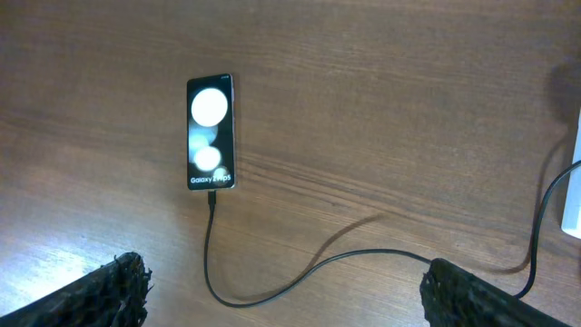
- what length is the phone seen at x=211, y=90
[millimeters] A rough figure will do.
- 164 mm
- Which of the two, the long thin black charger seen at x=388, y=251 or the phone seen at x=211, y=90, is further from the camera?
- The phone
